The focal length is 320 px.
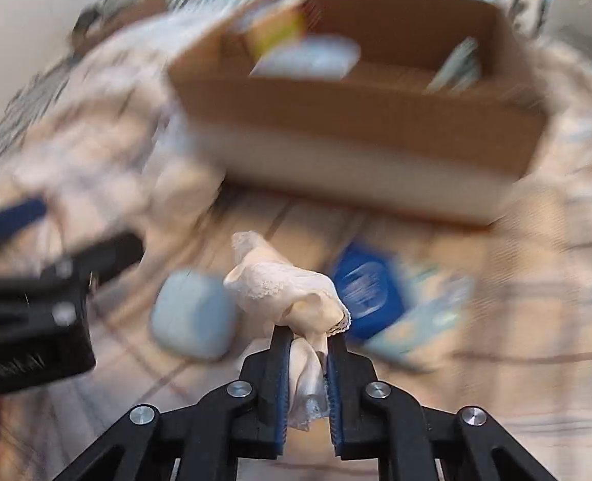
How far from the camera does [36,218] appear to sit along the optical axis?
0.157 meters

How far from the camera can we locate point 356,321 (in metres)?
0.153

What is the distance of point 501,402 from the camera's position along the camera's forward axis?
12.2cm

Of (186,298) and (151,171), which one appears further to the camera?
(151,171)

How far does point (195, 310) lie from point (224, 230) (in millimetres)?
69

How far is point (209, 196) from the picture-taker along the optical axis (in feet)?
0.695

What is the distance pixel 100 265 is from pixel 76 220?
10.5 cm

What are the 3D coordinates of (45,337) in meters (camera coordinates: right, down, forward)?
(-0.075, 0.028, 0.069)

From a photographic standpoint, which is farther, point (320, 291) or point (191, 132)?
point (191, 132)

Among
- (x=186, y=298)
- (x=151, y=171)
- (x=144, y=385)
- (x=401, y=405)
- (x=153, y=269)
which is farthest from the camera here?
(x=151, y=171)

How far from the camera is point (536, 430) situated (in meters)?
0.094

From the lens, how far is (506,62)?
0.560 ft

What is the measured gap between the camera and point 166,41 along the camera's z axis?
36.2cm

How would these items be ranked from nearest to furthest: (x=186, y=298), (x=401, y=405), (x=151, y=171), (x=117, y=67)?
(x=401, y=405), (x=186, y=298), (x=151, y=171), (x=117, y=67)

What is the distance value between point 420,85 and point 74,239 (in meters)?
0.214

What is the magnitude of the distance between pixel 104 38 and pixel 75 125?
392 mm

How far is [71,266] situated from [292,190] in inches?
6.50

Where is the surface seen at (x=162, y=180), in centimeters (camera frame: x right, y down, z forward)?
(-9.0, -4.1, 19.8)

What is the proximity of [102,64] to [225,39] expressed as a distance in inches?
11.06

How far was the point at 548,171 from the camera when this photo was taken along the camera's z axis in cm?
19.4

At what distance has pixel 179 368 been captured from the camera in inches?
6.20

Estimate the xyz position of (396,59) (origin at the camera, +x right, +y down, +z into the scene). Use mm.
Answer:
(100, -184, 271)

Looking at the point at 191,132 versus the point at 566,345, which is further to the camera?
the point at 191,132
